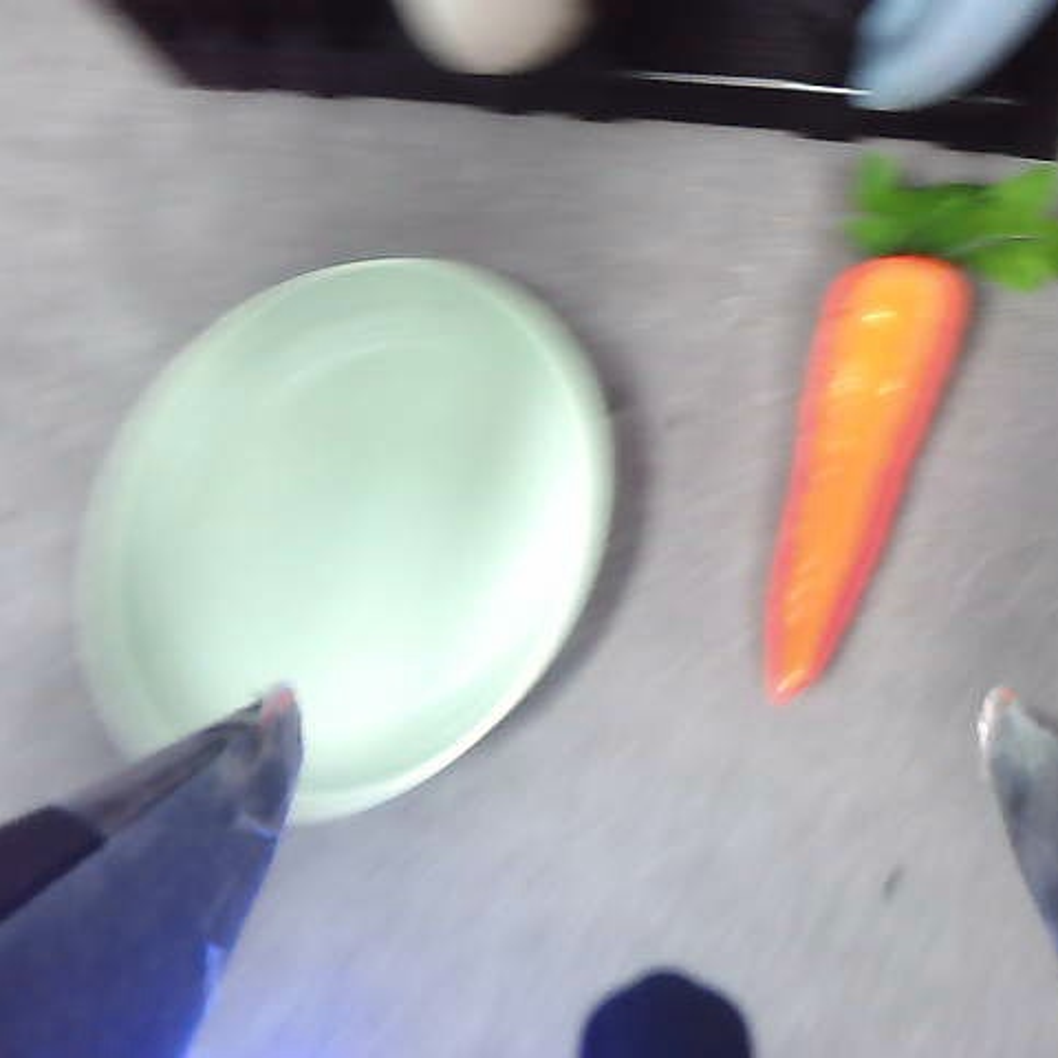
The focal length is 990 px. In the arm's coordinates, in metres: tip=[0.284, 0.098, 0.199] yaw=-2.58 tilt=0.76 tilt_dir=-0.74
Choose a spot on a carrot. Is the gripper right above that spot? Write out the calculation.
Carrot: pixel (865, 463)
Where the gripper would land: (796, 820)
Offset right in the image ≈ 0.029 m
Offset up in the image ≈ 0.100 m
Image right, in the arm's axes = (cos(yaw), sin(yaw)) = (cos(-2.58), sin(-2.58)) = (-0.846, -0.533)
Image up, in the arm's axes = (-sin(yaw), cos(yaw)) = (0.533, -0.846)
Move = offset right × image right + offset up × image up = 0.029 × (-0.846, -0.533) + 0.100 × (0.533, -0.846) = (0.029, -0.100) m
Goal = tip + move = (0.284, 0.098) + (0.029, -0.100) = (0.313, -0.002) m
Length of the move = √(0.029² + (-0.100)²) = 0.104 m
Lined up (within 0.02 m)? 0.104 ≥ 0.02, so no
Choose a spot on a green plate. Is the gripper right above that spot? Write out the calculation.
Green plate: pixel (349, 519)
Where the gripper would land: (796, 820)
Offset right in the image ≈ -0.161 m
Offset up in the image ≈ 0.110 m
Image right, in the arm's axes = (cos(yaw), sin(yaw)) = (cos(-2.58), sin(-2.58)) = (-0.846, -0.533)
Image up, in the arm's axes = (-sin(yaw), cos(yaw)) = (0.533, -0.846)
Move = offset right × image right + offset up × image up = -0.161 × (-0.846, -0.533) + 0.110 × (0.533, -0.846) = (0.195, -0.007) m
Goal = tip + move = (0.284, 0.098) + (0.195, -0.007) = (0.479, 0.091) m
Length of the move = √(0.195² + (-0.007)²) = 0.195 m
Lined up (within 0.02 m)? 0.195 ≥ 0.02, so no
